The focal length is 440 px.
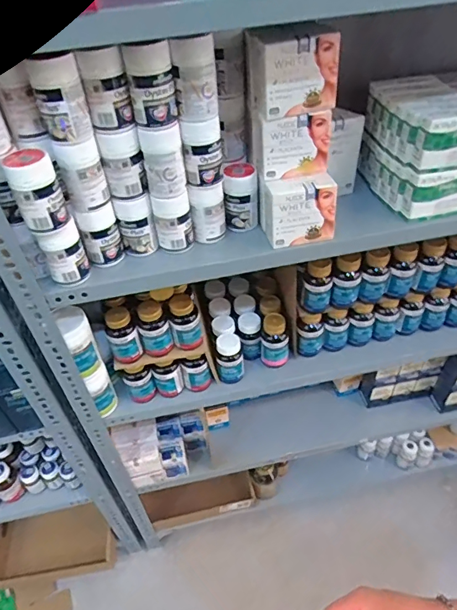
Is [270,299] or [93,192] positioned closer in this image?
[93,192]

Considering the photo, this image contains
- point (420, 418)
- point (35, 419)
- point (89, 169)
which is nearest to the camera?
point (89, 169)

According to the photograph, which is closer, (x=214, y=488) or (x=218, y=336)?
(x=218, y=336)

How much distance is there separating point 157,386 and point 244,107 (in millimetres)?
505

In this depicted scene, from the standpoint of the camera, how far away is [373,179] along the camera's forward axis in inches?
28.95

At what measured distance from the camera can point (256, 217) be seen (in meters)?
0.673

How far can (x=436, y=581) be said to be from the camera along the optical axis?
128.7 centimetres

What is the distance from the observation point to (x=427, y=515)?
1.326 metres

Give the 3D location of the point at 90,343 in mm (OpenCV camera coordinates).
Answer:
(-223, 62, 713)

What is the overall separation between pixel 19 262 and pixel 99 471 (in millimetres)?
596

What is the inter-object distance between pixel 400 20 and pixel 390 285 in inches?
18.46

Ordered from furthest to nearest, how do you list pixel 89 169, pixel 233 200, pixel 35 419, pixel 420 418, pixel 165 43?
pixel 420 418 > pixel 35 419 > pixel 233 200 > pixel 89 169 > pixel 165 43

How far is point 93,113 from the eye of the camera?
517 millimetres

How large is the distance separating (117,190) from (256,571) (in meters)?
1.174

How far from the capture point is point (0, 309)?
2.057ft

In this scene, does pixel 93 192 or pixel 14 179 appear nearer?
pixel 14 179

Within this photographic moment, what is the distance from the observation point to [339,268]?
0.788 m

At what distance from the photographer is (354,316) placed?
34.54 inches

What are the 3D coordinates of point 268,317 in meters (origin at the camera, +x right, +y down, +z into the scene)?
(0.076, 0.024, 0.839)

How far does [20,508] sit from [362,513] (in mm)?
978

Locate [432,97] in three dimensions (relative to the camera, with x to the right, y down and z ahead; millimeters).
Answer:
(289, -294, 627)

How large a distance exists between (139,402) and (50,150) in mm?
500

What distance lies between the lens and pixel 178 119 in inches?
21.48
